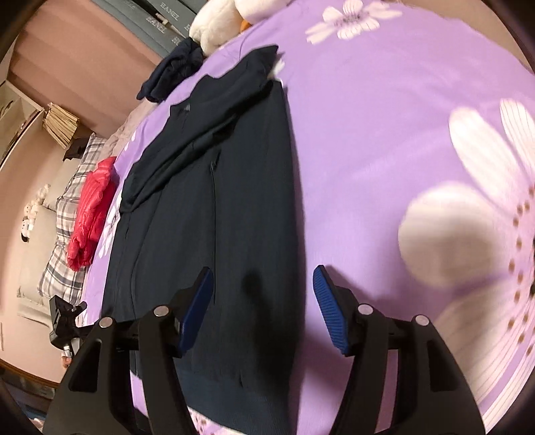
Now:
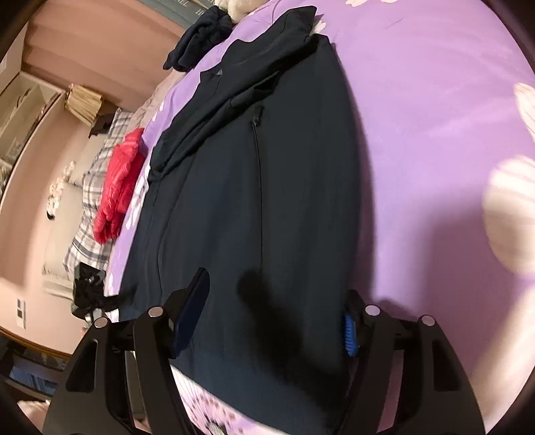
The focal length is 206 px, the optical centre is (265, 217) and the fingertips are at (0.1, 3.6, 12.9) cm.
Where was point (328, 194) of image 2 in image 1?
[264, 235]
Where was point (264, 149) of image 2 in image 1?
[219, 192]
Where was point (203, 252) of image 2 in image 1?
[169, 282]
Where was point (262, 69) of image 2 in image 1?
[221, 114]
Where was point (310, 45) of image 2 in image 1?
[264, 90]
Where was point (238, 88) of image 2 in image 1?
[200, 131]
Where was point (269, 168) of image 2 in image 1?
[220, 210]
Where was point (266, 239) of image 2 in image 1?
[218, 272]
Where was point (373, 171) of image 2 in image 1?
[304, 213]
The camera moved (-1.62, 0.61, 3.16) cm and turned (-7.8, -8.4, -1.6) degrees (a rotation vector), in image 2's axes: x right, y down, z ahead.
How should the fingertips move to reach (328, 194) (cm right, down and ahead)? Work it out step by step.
Match in image 1: (264, 235)
Lens distortion: small
Without the rotation = (264, 235) rotated by (7.8, 8.4, 1.6) degrees = (294, 207)
Disparity in x = 294 - 328 = -34 px
Pixels from centre = 294 - 265 = 29 px
Depth = (focal length * move right - pixels from centre * move ahead) / disparity = (206 * (-1.62) - 29 * 3.16) / (-34) = (-333.72 - 91.64) / (-34) = -425.36 / (-34) = 12.5 cm
Right of the camera: about 4.0 cm
Down from the camera: about -1.5 cm
Offset = (right, down, depth) - fingertips = (4.0, -1.5, 12.5) - (0.1, 3.6, 12.9) = (3.9, -5.1, -0.4) cm
Between the fingers? no
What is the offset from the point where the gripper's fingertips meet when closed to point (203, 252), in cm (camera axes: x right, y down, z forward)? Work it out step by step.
Match in image 1: (169, 282)
Lens distortion: too large to triangulate
Estimated depth: about 19.1 cm
Right of the camera: about -6.0 cm
Down from the camera: about 3.3 cm
Offset = (right, down, depth) - fingertips = (-6.0, 3.3, 19.1) - (0.1, 3.6, 12.9) = (-6.1, -0.3, 6.2) cm
Between the fingers? no
